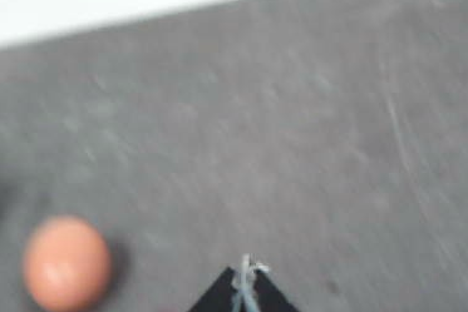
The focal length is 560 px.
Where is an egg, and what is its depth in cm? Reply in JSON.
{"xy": [65, 263], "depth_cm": 29.6}
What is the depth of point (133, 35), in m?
0.684
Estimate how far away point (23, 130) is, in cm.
51.8
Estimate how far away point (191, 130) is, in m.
0.464
